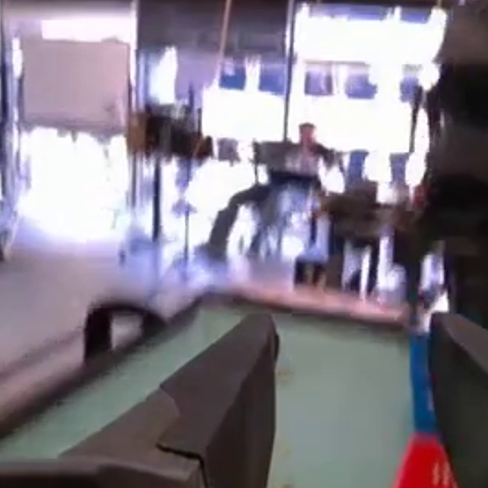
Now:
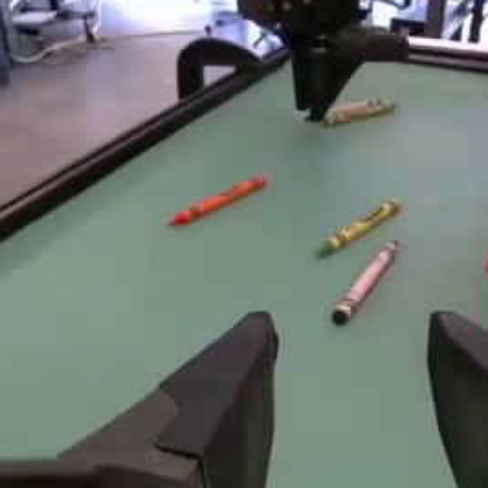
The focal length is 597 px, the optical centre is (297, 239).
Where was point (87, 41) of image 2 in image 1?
out of view
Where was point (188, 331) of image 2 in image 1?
out of view
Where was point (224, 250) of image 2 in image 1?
out of view
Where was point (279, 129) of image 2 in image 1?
hidden
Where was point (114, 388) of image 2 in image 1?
out of view
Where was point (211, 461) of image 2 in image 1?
on the gripper
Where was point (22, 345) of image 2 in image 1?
out of view
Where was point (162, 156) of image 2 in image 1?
[61, 423]
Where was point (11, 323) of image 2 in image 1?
out of view
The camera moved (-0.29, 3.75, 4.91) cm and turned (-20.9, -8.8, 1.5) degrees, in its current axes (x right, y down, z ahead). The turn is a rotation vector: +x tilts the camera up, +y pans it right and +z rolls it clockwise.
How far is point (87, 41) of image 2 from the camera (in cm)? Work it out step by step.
In image 1: out of view, so can't triangulate
Estimated depth ~ 408.9 cm
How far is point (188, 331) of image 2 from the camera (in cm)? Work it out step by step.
In image 1: out of view, so can't triangulate
Estimated depth ~ 34.7 cm
